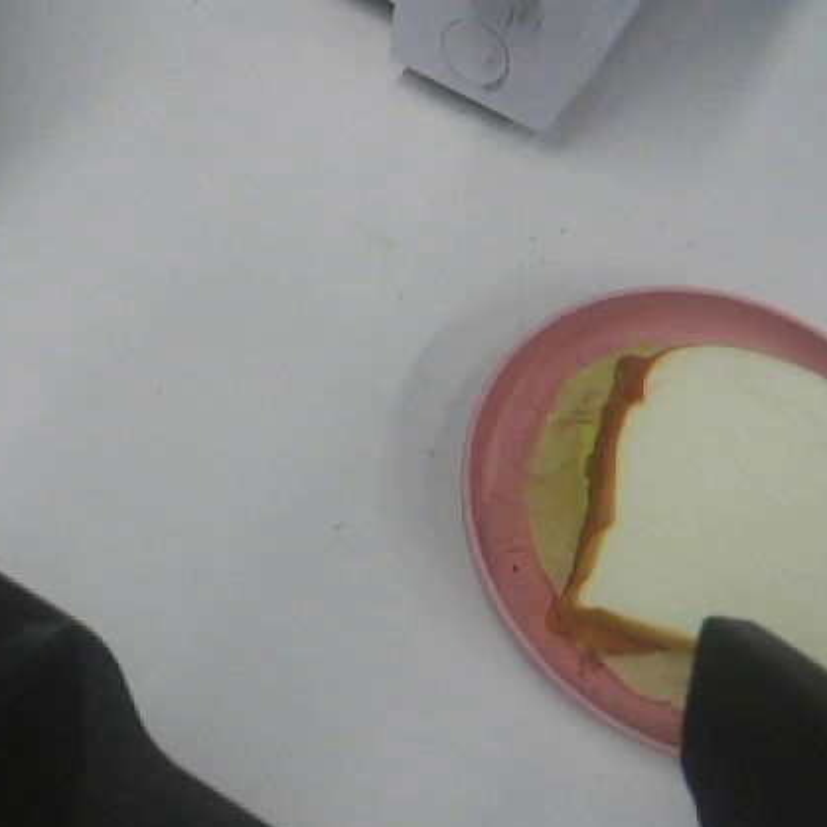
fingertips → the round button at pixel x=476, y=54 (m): 0.418
